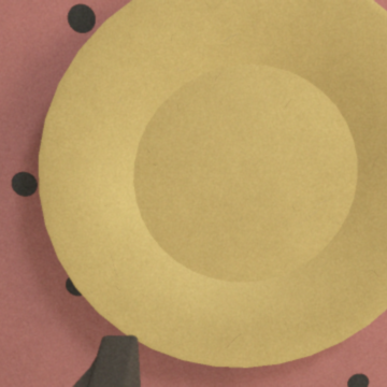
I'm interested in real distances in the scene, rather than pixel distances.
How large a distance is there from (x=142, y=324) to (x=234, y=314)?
0.157 ft

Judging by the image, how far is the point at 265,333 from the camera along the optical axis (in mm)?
276

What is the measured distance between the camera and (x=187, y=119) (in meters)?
0.252

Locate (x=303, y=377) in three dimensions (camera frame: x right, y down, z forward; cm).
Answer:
(6.3, 10.5, 30.0)

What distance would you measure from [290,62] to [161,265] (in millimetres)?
117

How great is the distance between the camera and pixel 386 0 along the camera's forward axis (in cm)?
24.3

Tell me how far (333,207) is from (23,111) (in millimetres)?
158

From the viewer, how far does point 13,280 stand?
277 mm

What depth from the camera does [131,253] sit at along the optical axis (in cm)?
26.5

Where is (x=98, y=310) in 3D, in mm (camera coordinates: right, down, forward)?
(-47, 58, 264)

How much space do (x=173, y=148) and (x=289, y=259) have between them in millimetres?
84

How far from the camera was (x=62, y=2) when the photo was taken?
0.786 ft

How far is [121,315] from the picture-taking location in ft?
0.874

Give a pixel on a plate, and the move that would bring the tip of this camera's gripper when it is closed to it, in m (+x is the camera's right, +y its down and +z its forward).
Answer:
(246, 173), offset (-0.008, -0.043, 0.162)

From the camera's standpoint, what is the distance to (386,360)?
11.76 inches
